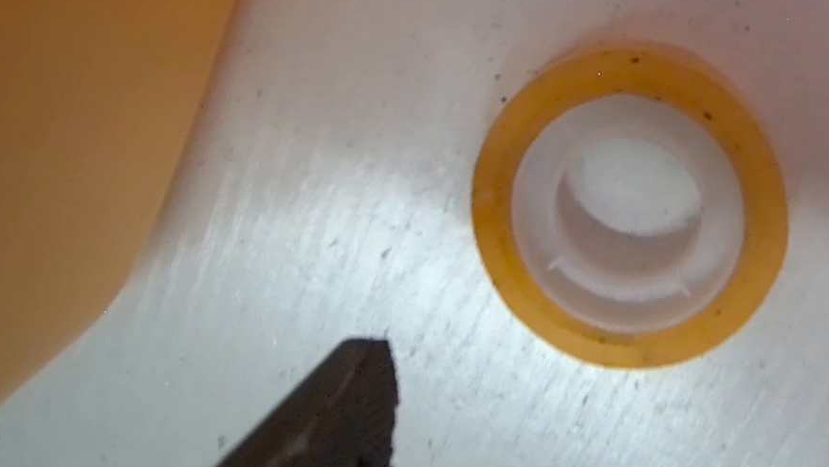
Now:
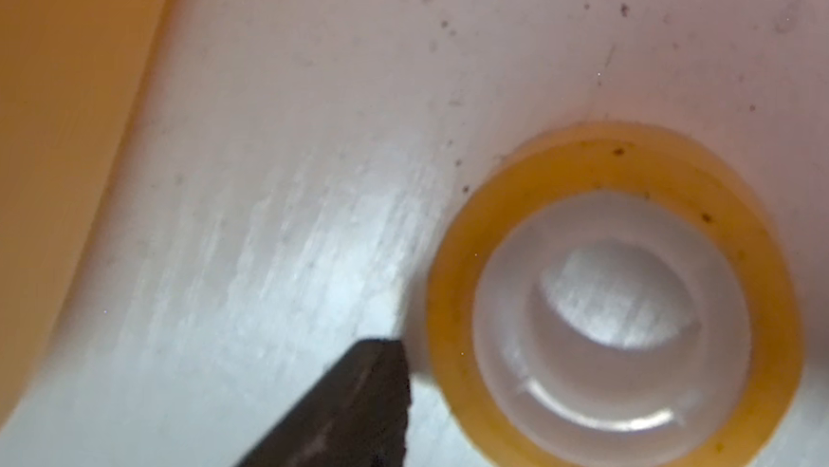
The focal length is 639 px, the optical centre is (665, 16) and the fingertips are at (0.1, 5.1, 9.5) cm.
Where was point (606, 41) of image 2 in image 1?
out of view
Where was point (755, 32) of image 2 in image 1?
out of view
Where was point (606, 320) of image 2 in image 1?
[624, 207]
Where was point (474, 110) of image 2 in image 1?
[511, 31]
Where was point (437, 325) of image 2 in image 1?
[481, 211]
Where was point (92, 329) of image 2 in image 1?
[184, 224]
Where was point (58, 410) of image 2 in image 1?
[154, 294]
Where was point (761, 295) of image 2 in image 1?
[753, 185]
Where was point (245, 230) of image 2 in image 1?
[315, 136]
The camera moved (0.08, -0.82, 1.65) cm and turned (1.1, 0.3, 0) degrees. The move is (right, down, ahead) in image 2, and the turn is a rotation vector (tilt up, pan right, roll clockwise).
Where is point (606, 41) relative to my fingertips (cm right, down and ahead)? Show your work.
Same point in image 1: out of view, so can't triangulate
Estimated depth ≈ 9.0 cm
Right of the camera = (x - centre x) * depth / focal length = (606 - 665) * 9.0 / 639 = -0.8 cm
Down from the camera = (y - centre y) * depth / focal length = (41 - 16) * 9.0 / 639 = 0.4 cm
Offset = (right, down, depth) - fingertips = (-0.8, 0.4, 9.0) - (0.1, 5.1, 9.5) = (-0.9, -4.7, -0.5) cm
Between the fingers? no
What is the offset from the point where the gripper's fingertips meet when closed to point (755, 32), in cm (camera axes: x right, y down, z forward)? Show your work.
Same point in image 1: out of view, so can't triangulate
Estimated depth ≈ 8.9 cm
Right of the camera = (x - centre x) * depth / focal length = (755 - 665) * 8.9 / 639 = 1.3 cm
Down from the camera = (y - centre y) * depth / focal length = (32 - 16) * 8.9 / 639 = 0.2 cm
Offset = (right, down, depth) - fingertips = (1.3, 0.2, 8.9) - (0.1, 5.1, 9.5) = (1.2, -4.9, -0.6) cm
Between the fingers? no
